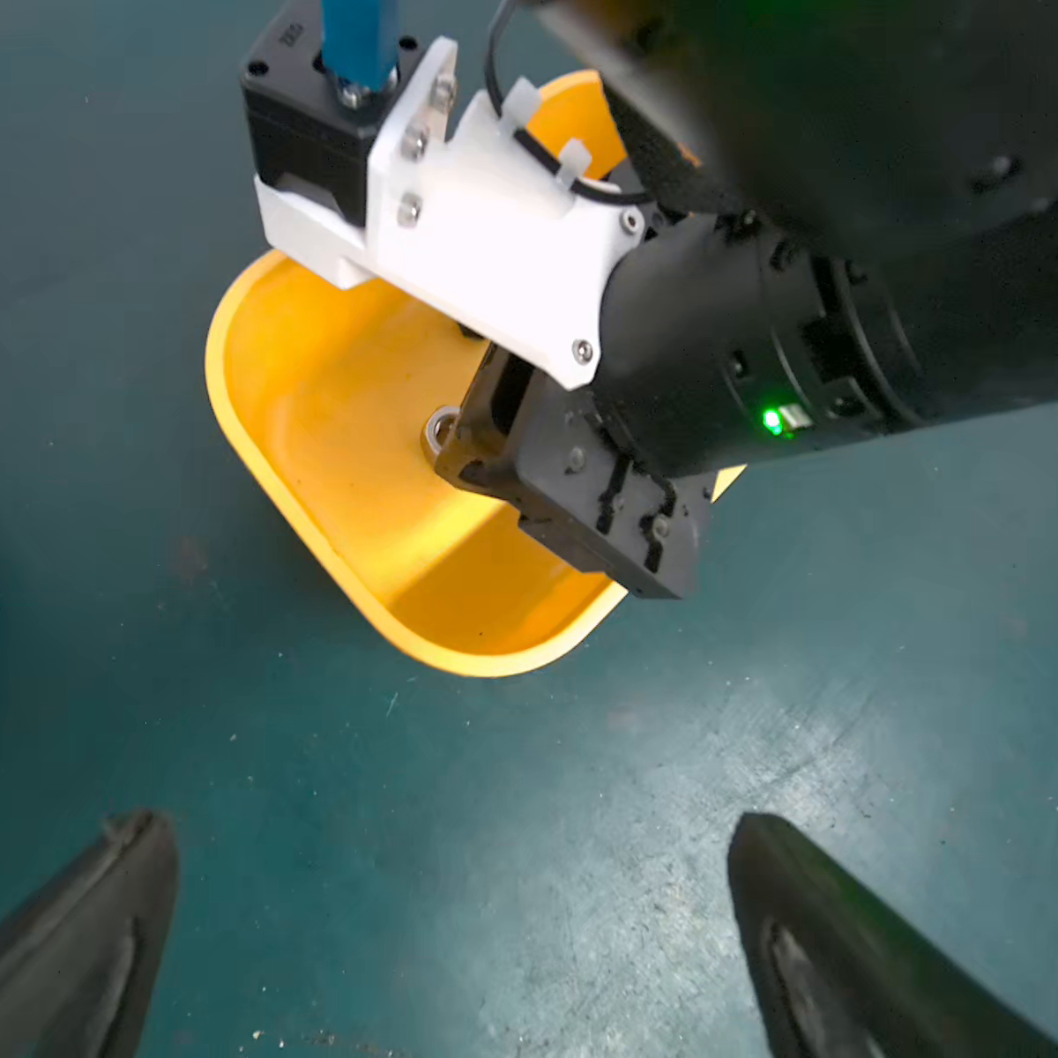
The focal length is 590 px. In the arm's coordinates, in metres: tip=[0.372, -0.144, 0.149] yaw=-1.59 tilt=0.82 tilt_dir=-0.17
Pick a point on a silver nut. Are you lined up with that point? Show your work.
Silver nut: at (413, 145)
Where the gripper would land if lowered vertically: (398, 781)
Offset right in the image: about -0.010 m (measured in the arm's xy plane; from this camera angle, the point appears right of the landing spot)
Offset up in the image: about 0.119 m
Image right, in the arm's axes = (cos(yaw), sin(yaw)) = (cos(-1.59), sin(-1.59)) = (-0.019, -1.000)
Image up, in the arm's axes = (-sin(yaw), cos(yaw)) = (1.000, -0.019)
Move = offset right * image right + offset up * image up = -0.010 * (-0.019, -1.000) + 0.119 * (1.000, -0.019) = (0.119, 0.008) m
Target = tip + move = (0.372, -0.144) + (0.119, 0.008) = (0.491, -0.136) m
Distance to move = sqrt(0.119^2 + 0.008^2) = 0.119 m
Lined up (within 0.02 m)? 0.119 >= 0.02, so no
